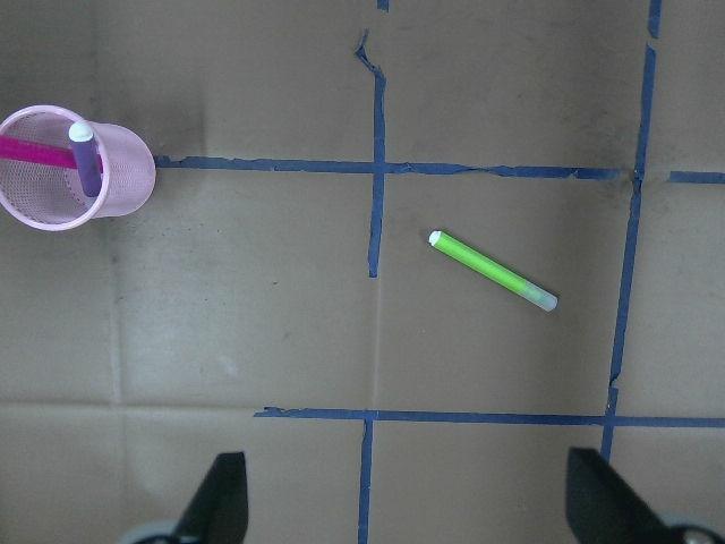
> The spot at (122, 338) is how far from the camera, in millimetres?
The depth is 501 mm.
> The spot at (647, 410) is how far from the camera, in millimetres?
The depth is 516 mm.
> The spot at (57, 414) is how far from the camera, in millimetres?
The depth is 513 mm.
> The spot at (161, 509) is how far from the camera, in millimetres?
The depth is 530 mm.
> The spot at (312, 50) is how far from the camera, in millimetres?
The depth is 460 mm.
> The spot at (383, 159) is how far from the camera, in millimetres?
The depth is 476 mm.
